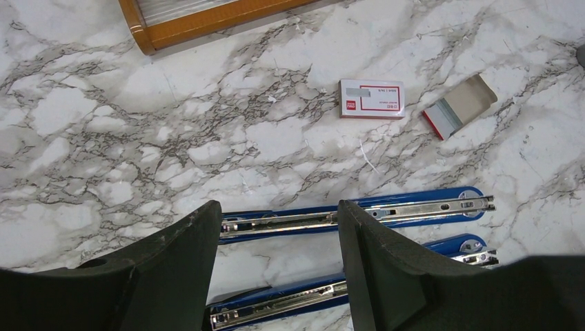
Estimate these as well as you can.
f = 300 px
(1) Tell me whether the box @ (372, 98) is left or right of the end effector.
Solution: right
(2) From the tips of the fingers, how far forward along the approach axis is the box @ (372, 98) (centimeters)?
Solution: 17.3 centimeters
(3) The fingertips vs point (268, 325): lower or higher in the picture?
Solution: higher
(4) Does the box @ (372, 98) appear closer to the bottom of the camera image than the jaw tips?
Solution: no
